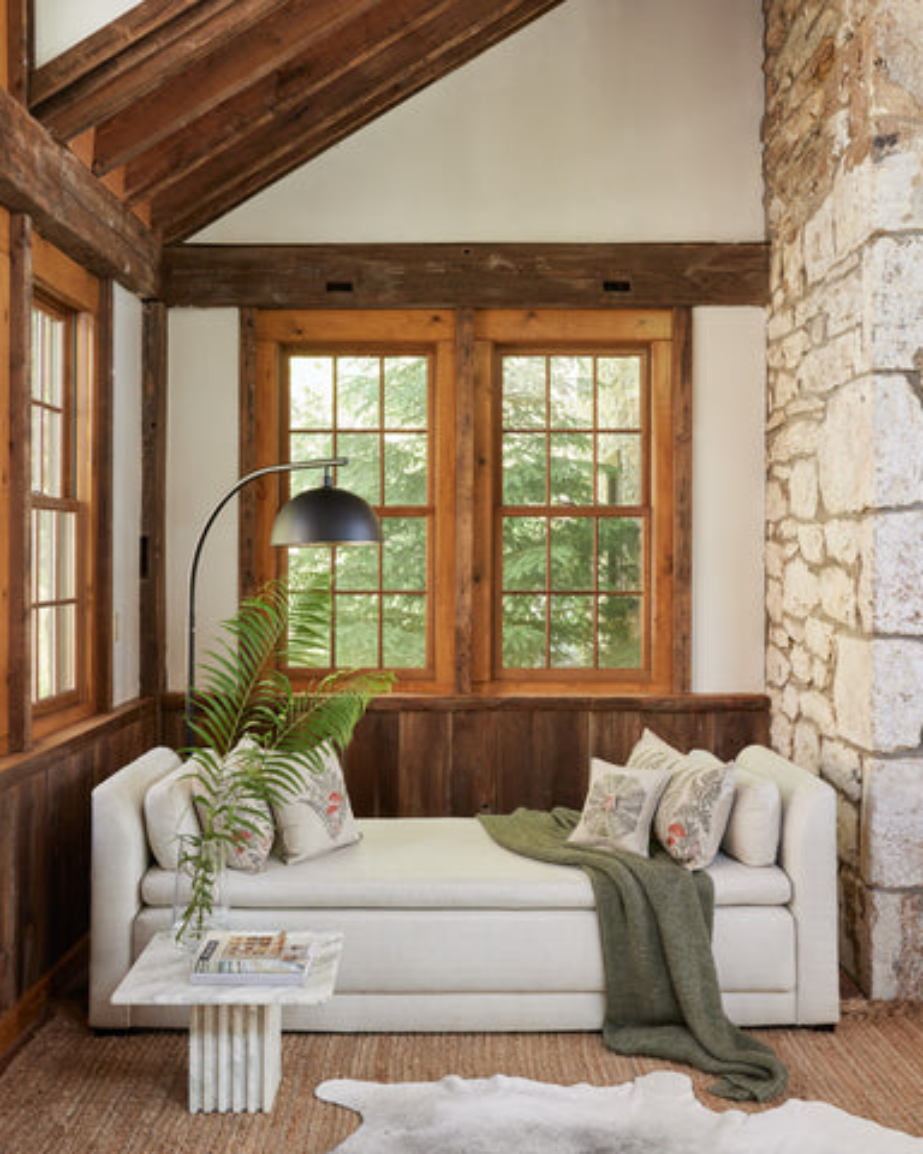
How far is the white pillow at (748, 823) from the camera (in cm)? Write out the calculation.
Edges: (762, 776), (747, 865)
Actual size ~ 31.4 cm
Apparent size = sqrt((762 - 747)**2 + (865 - 776)**2) = 90 px
Focal length ~ 1190 px
Distance = focal length * actual size / apparent size = 1190 * 31.4 / 90 = 415.2 cm
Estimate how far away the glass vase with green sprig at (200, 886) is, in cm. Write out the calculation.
Edges: (201, 834), (193, 954)
Actual size ~ 38.2 cm
Apparent size = sqrt((201 - 193)**2 + (954 - 834)**2) = 120 px
Distance = focal length * actual size / apparent size = 1190 * 38.2 / 120 = 378.8 cm
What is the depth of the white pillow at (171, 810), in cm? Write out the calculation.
Edges: (166, 774), (176, 868)
Actual size ~ 31.8 cm
Apparent size = sqrt((176 - 166)**2 + (868 - 774)**2) = 95 px
Distance = focal length * actual size / apparent size = 1190 * 31.8 / 95 = 398.3 cm
